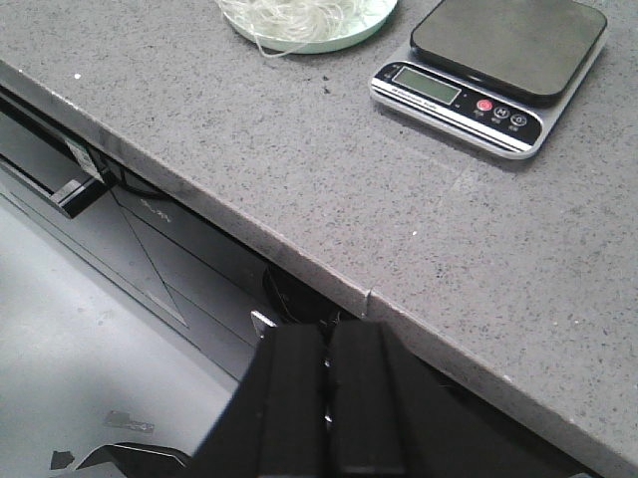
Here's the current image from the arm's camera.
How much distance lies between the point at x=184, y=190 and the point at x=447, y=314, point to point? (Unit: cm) 22.5
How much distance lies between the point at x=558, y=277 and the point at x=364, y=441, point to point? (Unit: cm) 30.1
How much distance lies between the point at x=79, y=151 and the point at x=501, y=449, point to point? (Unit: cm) 60.6
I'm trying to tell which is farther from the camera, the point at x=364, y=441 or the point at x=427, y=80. point at x=427, y=80
